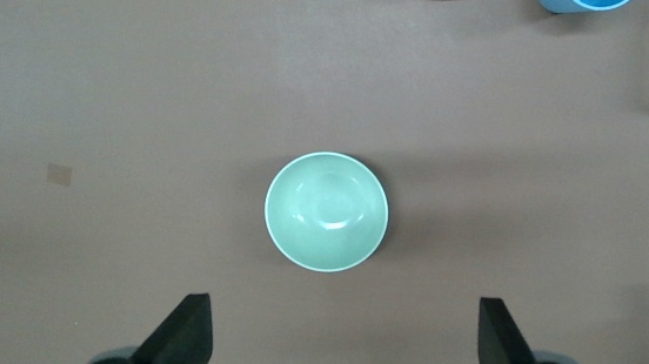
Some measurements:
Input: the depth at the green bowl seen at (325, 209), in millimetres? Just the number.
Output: 541
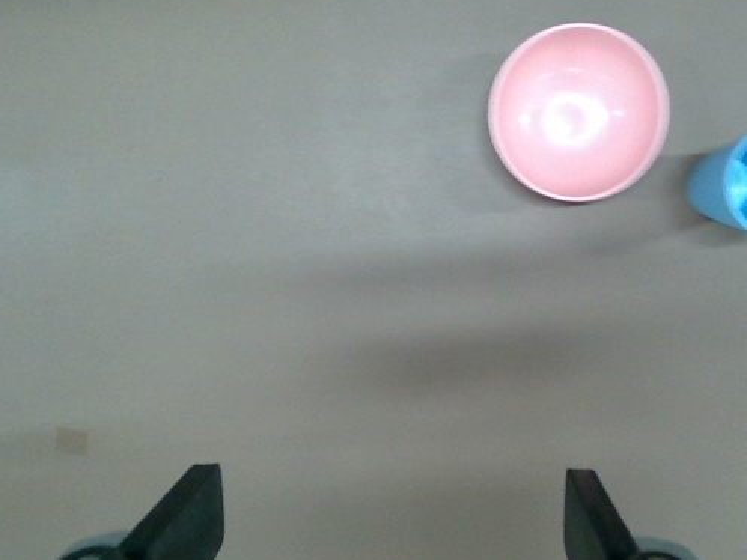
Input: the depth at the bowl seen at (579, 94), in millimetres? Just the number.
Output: 484
